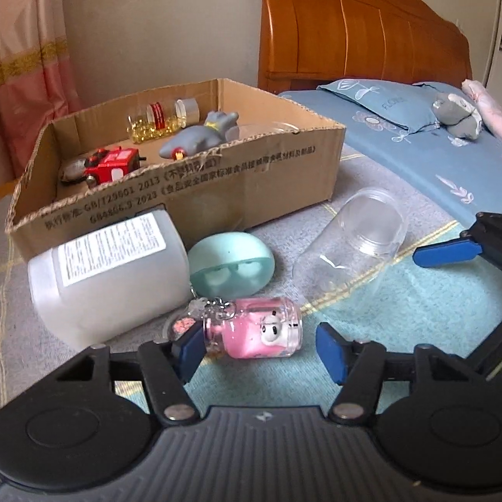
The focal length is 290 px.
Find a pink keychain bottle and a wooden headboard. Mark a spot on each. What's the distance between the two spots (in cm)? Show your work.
Pink keychain bottle: pixel (248, 328), depth ~ 13.9 cm
Wooden headboard: pixel (313, 42), depth ~ 86.0 cm
Offset in the image plane ~ 88.7 cm
Depth offset = 86.0 - 13.9 = 72.1 cm
Distance = sqrt(offset in the image plane**2 + depth offset**2) = sqrt(88.7**2 + 72.1**2) = 114.3 cm
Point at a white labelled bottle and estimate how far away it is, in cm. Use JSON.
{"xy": [96, 286], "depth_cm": 11.8}
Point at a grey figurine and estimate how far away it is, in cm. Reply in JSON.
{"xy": [193, 140], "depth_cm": 21.9}
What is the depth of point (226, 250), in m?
0.185
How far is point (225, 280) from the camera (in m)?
0.177
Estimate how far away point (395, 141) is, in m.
0.697
